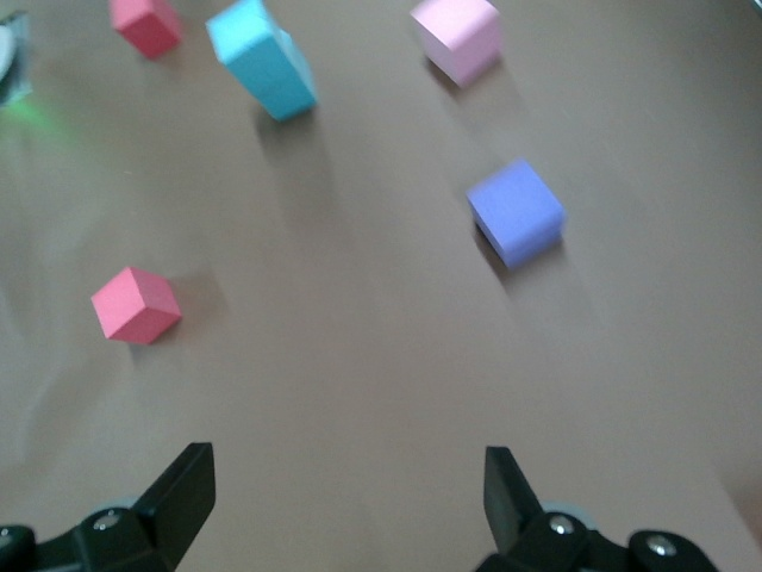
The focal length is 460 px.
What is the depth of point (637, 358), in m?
0.394
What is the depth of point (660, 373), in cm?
38.5
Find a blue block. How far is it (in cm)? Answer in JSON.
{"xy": [519, 215], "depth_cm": 39.5}
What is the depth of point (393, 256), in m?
0.487
